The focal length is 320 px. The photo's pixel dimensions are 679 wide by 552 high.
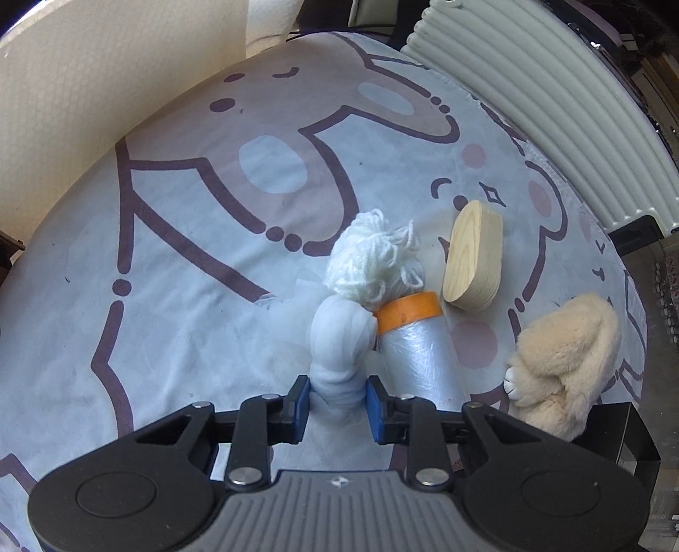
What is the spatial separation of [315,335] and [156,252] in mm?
138

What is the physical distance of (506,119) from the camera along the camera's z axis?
1.094ft

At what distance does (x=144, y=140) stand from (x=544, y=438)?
1.089ft

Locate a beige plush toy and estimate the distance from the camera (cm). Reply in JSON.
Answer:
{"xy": [565, 361], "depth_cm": 19.2}

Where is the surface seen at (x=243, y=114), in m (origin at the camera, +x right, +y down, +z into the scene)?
(-0.087, -0.178, 0.239)

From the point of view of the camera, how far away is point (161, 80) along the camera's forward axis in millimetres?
209

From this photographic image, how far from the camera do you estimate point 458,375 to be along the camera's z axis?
18.4cm

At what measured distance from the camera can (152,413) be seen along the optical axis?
166mm

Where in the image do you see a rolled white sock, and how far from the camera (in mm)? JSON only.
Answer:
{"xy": [340, 340], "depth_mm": 135}

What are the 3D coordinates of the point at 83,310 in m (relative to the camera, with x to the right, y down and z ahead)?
(-0.178, -0.001, 0.168)

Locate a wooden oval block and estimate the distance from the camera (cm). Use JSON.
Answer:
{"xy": [473, 263], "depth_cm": 20.8}

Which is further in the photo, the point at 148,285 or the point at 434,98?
the point at 434,98

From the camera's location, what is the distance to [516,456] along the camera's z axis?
0.062 m

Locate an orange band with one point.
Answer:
[409,312]

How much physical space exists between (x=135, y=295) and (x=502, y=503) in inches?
8.68

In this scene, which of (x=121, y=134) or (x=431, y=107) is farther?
(x=431, y=107)

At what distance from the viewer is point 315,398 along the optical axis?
0.483 feet

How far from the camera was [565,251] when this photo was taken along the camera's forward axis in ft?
1.036

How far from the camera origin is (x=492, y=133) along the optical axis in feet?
1.047

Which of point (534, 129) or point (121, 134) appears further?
point (534, 129)

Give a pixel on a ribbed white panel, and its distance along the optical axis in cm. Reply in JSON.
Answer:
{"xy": [552, 106], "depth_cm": 27.8}

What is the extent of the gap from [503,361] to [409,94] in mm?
309
